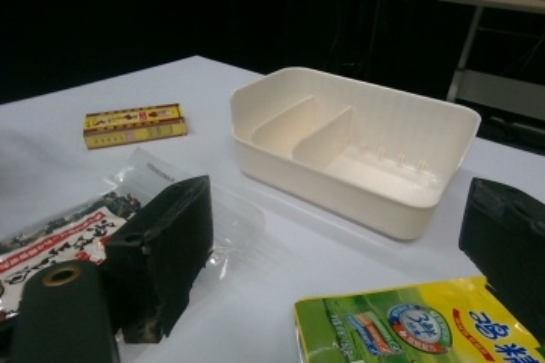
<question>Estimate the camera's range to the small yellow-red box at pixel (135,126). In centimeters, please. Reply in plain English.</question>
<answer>The small yellow-red box at pixel (135,126) is at a depth of 41.9 cm.</answer>
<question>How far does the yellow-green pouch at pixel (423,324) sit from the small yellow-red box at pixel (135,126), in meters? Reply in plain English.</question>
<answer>distance from the small yellow-red box at pixel (135,126) to the yellow-green pouch at pixel (423,324) is roughly 0.393 m</answer>
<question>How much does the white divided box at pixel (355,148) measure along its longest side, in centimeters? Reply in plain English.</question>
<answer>At its longest, the white divided box at pixel (355,148) measures roughly 25.8 cm.</answer>
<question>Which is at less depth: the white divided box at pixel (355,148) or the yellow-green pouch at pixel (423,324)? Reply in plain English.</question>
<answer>Between the yellow-green pouch at pixel (423,324) and the white divided box at pixel (355,148), the nearer to the camera turns out to be the yellow-green pouch.</answer>
